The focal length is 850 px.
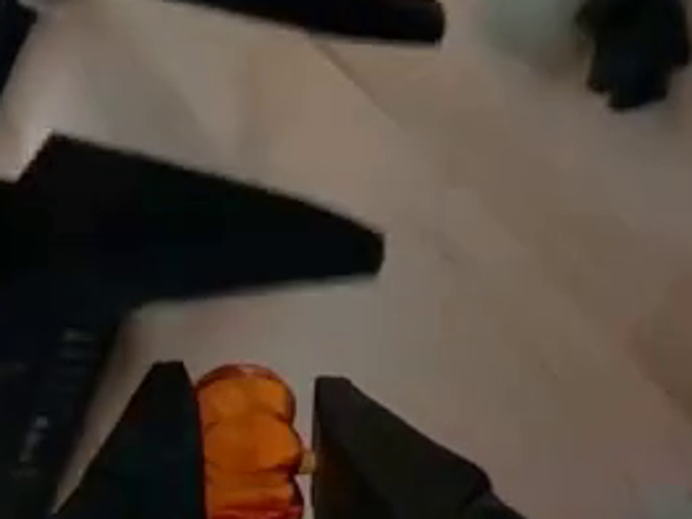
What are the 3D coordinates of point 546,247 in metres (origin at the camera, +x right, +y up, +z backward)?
(0.040, 0.002, -0.180)

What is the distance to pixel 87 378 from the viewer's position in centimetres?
29.4

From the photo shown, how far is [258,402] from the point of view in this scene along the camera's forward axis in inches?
4.13

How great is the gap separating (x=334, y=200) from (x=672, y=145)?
0.302 ft

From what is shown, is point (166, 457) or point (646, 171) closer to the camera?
point (166, 457)

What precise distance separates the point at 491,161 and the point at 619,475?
73mm

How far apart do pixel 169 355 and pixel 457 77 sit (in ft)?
0.434

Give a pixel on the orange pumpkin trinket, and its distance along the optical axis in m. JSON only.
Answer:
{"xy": [247, 465], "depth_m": 0.102}

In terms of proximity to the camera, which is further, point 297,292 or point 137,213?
point 297,292

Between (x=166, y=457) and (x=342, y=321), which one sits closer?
(x=166, y=457)

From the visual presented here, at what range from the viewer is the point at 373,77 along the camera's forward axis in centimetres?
23.1

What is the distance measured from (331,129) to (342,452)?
0.161 m

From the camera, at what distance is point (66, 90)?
39.1 cm

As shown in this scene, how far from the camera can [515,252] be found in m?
0.185

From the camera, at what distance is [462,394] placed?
187mm

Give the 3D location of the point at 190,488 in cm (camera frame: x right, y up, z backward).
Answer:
(-1.3, -2.0, -7.1)

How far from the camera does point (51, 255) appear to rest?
0.469ft

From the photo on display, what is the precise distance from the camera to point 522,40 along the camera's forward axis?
0.179 m
